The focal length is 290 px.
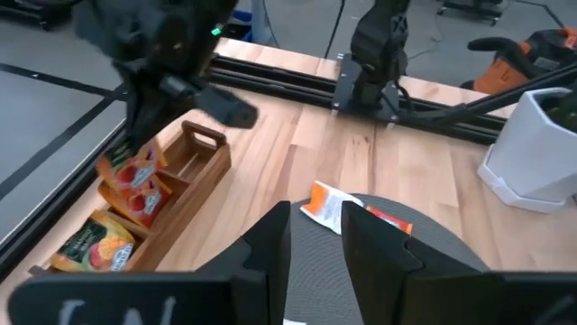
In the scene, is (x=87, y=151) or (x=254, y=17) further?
(x=254, y=17)

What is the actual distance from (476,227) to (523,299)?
46.1cm

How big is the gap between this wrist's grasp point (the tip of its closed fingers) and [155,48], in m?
0.170

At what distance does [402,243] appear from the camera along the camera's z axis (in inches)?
2.78

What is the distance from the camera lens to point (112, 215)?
1.072 ft

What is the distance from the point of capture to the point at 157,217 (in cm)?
36.1

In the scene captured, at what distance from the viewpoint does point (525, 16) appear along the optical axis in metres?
3.490

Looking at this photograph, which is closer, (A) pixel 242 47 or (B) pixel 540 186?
(B) pixel 540 186

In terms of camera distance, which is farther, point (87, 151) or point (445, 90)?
point (87, 151)

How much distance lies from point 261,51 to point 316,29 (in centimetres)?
226.1

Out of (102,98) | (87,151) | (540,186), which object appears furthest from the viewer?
(102,98)

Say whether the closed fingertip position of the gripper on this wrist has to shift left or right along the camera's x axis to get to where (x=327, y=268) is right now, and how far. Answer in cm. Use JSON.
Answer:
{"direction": "right", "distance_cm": 3.5}

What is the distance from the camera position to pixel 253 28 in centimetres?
212.3

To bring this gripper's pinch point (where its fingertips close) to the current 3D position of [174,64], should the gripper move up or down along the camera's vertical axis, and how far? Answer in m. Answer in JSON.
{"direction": "up", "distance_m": 0.101}

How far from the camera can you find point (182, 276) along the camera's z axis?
3.6 centimetres

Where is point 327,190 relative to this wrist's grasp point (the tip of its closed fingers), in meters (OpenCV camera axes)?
(0.044, 0.017, 0.319)

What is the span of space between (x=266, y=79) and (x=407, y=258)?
56.8 cm

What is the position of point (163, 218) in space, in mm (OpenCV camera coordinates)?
(-146, 61, 333)

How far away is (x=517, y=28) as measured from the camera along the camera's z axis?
10.554ft

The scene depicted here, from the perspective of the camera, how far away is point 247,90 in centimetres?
58.5

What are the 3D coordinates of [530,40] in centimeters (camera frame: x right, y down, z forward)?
(141.1, -73.5, 169.9)

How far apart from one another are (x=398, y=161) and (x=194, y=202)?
13.10 inches

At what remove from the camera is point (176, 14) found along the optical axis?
20.8 cm

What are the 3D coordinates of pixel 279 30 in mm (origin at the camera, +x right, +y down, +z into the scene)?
(-106, -1209, 2606)

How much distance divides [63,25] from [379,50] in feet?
9.601

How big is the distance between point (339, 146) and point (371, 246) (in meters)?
0.438

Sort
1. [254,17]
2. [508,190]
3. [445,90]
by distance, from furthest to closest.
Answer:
1. [254,17]
2. [445,90]
3. [508,190]
